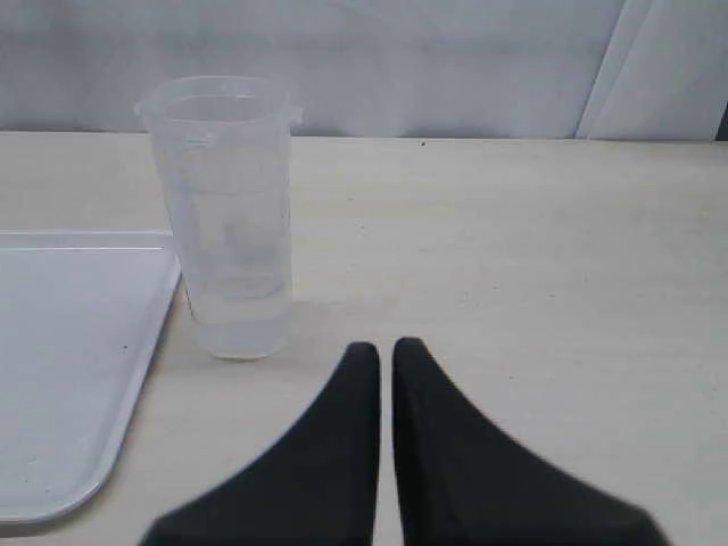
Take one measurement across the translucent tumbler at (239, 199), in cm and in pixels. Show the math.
Actual size ≈ 18.7 cm
Opposite edges: (207, 76), (278, 347)
Apparent size = √((278 − 207)² + (347 − 76)²) = 280 px
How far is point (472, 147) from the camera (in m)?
0.713
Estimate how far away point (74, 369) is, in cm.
37.7
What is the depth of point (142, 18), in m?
0.637
